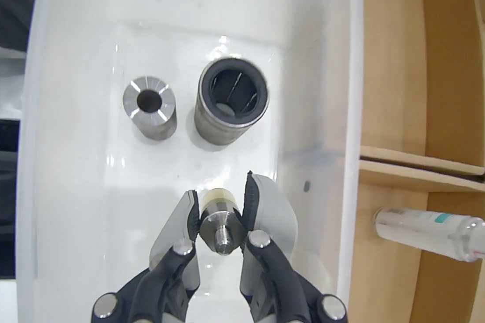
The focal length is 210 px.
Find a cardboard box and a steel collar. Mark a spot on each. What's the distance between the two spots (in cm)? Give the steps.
Cardboard box: at (398, 298), depth ≈ 27.2 cm
Steel collar: at (149, 107), depth ≈ 16.7 cm
Gap in the image plane ≈ 36.3 cm
Depth gap = 27.2 − 16.7 = 10.5 cm
Distance = √(gap in the image plane² + depth gap²) = √(36.3² + 10.5²) = 37.8 cm
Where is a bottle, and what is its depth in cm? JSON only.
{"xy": [429, 227], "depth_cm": 19.0}
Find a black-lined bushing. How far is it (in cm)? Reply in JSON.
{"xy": [231, 100], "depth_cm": 19.1}
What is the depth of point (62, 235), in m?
0.132
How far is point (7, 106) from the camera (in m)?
0.364
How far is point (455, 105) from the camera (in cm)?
23.6
